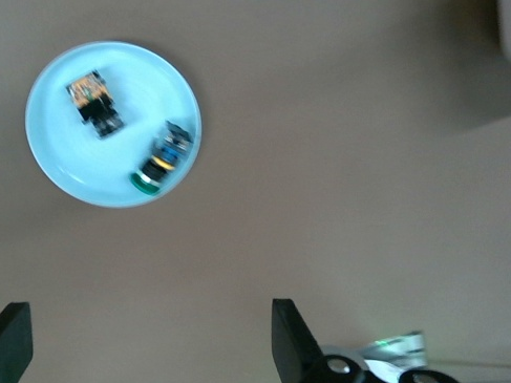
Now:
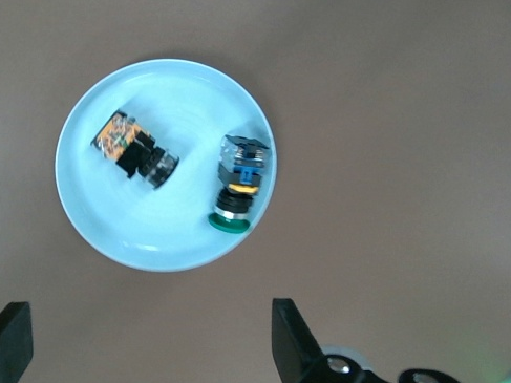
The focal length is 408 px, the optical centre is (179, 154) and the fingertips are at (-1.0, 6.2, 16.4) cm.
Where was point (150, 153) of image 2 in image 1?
[106, 112]
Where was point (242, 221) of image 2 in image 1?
[154, 187]
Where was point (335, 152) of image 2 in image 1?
[241, 164]
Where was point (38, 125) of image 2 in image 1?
[29, 56]
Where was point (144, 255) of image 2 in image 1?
[72, 183]
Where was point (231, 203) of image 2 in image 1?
[150, 170]
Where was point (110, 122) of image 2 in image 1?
[85, 77]
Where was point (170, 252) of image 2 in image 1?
[92, 188]
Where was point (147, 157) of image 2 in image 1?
[103, 114]
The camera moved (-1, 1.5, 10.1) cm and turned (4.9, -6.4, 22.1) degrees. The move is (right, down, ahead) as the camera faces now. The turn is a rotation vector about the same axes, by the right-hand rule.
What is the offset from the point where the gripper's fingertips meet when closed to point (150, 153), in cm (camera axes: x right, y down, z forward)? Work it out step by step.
Same point in image 1: (106, 112)
Lens distortion: small
Corrected for the turn = (106, 112) rotated by (-4.9, 6.4, -22.1) degrees = (148, 168)
Disparity in y = 168 - 153 = 15 px
Pixels from centre = 168 - 154 = 14 px
Depth = (focal length * move down - pixels from centre * move ahead) / disparity = (408 * 1.5 - 14 * 10.1) / 15 = (612 - 141.4) / 15 = 470.6 / 15 = 31.4 cm
Right of the camera = (x - centre x) * depth / focal length = (150 - 179) * 31.4 / 408 = -2.2 cm
Down from the camera = (y - centre y) * depth / focal length = (153 - 154) * 31.4 / 408 = -0.1 cm
From the fingertips = (right, down, depth) - fingertips = (-2.2, -0.1, 31.4) - (-1.0, 6.2, 16.4) = (-1.2, -6.3, 15.0) cm
Between the fingers? no
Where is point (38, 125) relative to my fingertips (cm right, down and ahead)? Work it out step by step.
Same point in image 1: (29, 56)
Lens distortion: small
Corrected for the turn = (29, 56) rotated by (-4.9, 6.4, -22.1) degrees = (61, 146)
Disparity in x = 61 - 38 = 23 px
Pixels from centre = 61 - 179 = -118 px
Depth = (focal length * move right - pixels from centre * move ahead) / disparity = (408 * (-1) - (-118) * 10.1) / 23 = (-408 - (-1191.8)) / 23 = 783.8 / 23 = 34.1 cm
Right of the camera = (x - centre x) * depth / focal length = (38 - 179) * 34.1 / 408 = -11.8 cm
Down from the camera = (y - centre y) * depth / focal length = (125 - 154) * 34.1 / 408 = -2.4 cm
From the fingertips = (right, down, depth) - fingertips = (-11.8, -2.4, 34.1) - (-1.0, 6.2, 16.4) = (-10.8, -8.6, 17.7) cm
Between the fingers? no
